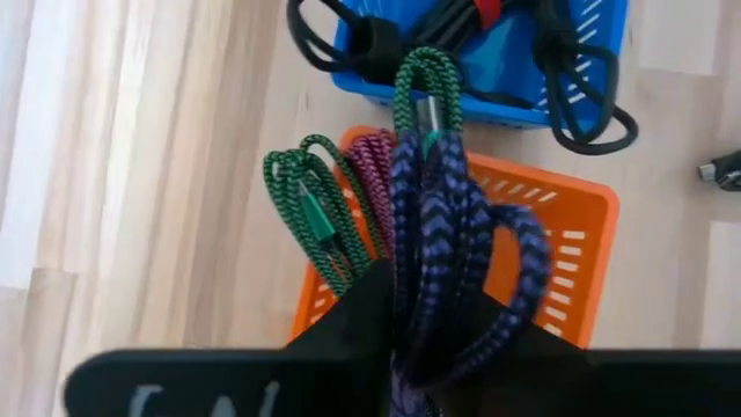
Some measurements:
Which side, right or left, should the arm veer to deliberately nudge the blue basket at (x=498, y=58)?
right
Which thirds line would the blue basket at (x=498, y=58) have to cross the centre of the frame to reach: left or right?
left
